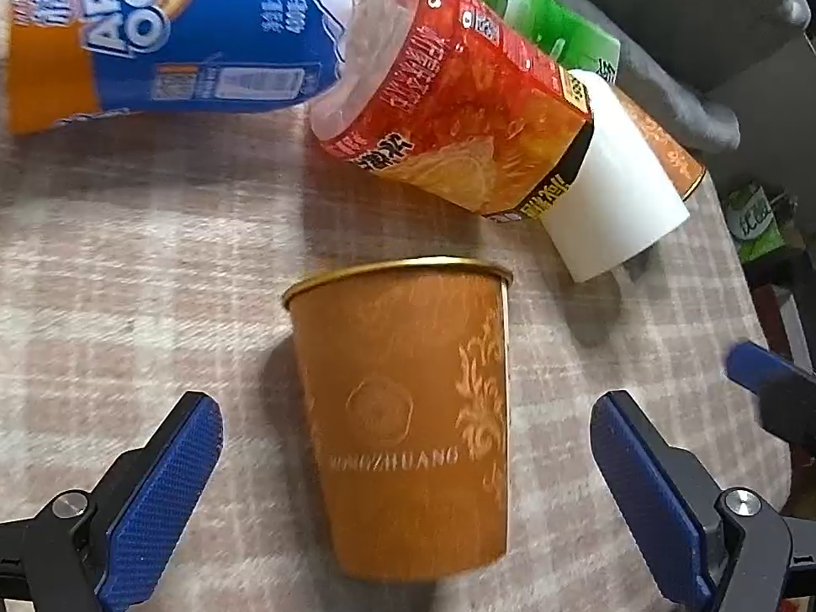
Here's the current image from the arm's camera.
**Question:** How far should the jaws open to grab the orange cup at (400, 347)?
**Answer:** 0.054 meters

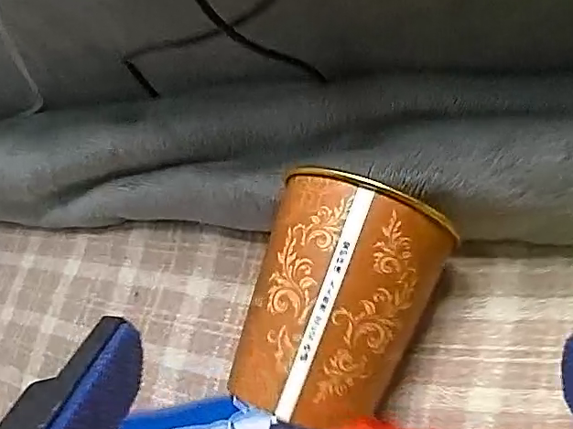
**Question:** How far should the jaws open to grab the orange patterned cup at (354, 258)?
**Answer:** 0.058 meters

